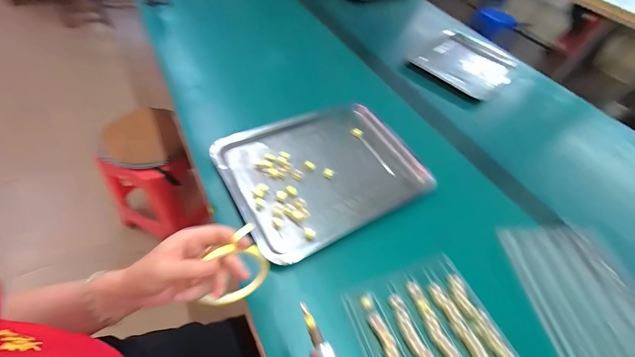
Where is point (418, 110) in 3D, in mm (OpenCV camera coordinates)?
(361, -243, 969)

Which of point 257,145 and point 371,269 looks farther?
point 257,145

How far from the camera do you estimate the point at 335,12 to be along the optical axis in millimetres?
1193

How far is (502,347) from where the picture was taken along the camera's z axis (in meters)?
0.39

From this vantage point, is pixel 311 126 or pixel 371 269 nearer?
pixel 371 269

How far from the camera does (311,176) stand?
55.8 cm

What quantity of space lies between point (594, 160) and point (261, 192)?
93.4 centimetres

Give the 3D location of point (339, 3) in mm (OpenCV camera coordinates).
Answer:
(96, -753, 1170)

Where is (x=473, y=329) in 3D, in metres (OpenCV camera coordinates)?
(0.233, 0.226, 0.406)

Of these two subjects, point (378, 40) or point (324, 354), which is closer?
point (324, 354)

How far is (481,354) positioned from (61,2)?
281.9 centimetres

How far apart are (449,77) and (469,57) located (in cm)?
12.7

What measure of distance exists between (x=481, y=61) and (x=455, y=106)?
181mm

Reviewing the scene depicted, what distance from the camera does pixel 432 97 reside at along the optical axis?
92.8cm

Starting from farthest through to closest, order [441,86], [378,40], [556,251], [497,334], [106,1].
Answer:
[106,1] → [378,40] → [441,86] → [556,251] → [497,334]

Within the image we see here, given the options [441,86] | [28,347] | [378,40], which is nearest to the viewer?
[28,347]

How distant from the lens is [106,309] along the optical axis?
297 mm

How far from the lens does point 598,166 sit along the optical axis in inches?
29.62

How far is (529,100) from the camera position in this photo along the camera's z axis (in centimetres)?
87.3

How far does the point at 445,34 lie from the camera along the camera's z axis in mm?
984

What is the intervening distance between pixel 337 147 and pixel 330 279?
295 millimetres

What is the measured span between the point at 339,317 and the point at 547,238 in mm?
447

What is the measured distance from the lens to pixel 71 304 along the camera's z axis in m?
0.30
